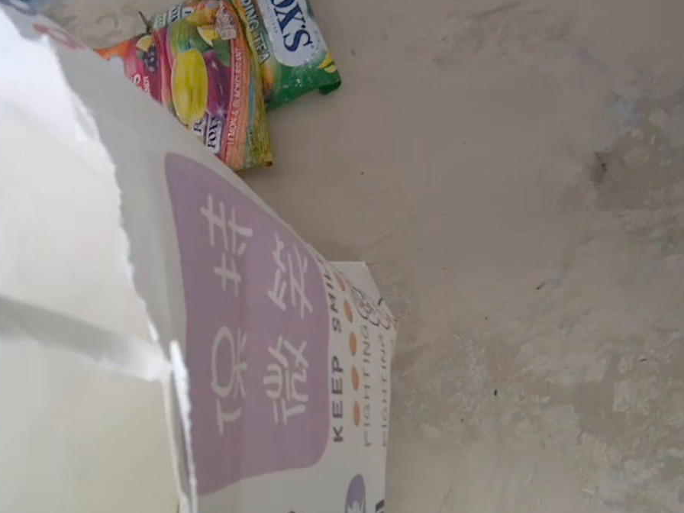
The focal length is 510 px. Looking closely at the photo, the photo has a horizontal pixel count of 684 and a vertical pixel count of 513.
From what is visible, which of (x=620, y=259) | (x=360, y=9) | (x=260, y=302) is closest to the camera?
(x=260, y=302)

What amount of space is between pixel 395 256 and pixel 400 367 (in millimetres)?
70

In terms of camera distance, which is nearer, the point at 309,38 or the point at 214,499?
the point at 214,499

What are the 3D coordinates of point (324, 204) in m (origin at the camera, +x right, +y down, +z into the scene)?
(-0.016, -0.035, 0.392)

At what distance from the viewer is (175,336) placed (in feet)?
0.273

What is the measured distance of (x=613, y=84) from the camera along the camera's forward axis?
405mm

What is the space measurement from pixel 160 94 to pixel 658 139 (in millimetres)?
328

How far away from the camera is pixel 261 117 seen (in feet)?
1.270

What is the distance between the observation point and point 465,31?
0.428 metres

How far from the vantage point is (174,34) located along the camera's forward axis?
38.9cm

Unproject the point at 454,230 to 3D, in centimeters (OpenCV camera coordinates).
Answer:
(6.8, -1.6, 37.9)

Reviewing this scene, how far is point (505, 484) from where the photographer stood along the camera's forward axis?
0.328 m

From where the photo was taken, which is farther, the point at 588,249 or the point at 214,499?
the point at 588,249

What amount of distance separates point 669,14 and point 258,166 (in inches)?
11.01

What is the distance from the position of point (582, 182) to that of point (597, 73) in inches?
2.97

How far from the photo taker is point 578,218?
1.233ft

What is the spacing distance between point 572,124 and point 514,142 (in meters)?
0.035

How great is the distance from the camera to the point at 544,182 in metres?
0.385

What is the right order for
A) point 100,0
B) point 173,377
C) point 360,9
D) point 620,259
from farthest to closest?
point 100,0 → point 360,9 → point 620,259 → point 173,377

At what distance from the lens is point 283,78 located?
40.4 centimetres

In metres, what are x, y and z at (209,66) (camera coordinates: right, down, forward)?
(-0.100, -0.134, 0.380)

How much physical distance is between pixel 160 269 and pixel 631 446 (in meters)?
0.319

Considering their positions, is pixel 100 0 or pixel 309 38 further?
pixel 100 0
